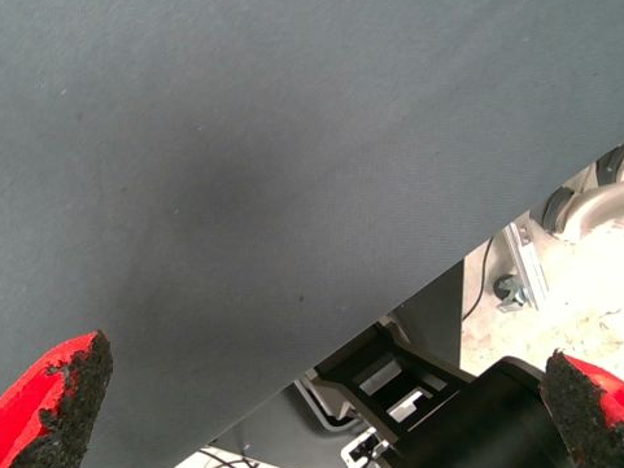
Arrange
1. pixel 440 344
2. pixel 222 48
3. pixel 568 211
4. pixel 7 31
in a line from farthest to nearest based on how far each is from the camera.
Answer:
1. pixel 568 211
2. pixel 440 344
3. pixel 222 48
4. pixel 7 31

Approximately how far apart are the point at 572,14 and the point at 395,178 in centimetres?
9.5

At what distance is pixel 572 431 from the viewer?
9.1 centimetres

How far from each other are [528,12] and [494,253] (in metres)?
1.12

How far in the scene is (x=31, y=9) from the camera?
131 mm

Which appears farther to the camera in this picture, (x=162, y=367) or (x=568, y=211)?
(x=568, y=211)

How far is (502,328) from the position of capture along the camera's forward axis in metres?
1.31

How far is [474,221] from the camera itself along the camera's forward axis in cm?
20.0

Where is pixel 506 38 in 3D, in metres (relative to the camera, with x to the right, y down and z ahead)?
(0.071, -0.071, 0.188)

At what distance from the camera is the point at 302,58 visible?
0.530ft

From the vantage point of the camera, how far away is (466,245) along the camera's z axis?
20.1cm

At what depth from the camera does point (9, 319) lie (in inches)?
5.70

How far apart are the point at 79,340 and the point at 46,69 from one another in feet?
0.28

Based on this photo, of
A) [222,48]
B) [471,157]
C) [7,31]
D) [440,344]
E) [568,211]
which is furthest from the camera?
[568,211]

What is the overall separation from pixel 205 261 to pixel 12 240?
0.06m

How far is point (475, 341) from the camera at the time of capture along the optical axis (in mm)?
1283

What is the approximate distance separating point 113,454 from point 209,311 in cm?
5.9

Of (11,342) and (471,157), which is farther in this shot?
(471,157)

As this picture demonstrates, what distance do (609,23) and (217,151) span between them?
0.16 m

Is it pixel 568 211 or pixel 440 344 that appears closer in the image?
pixel 440 344

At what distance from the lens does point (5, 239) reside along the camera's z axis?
14.0 centimetres

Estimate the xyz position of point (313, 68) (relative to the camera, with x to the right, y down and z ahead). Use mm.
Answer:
(0, -54, 164)

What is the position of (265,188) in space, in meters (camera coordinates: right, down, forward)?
(-0.016, -0.015, 0.166)
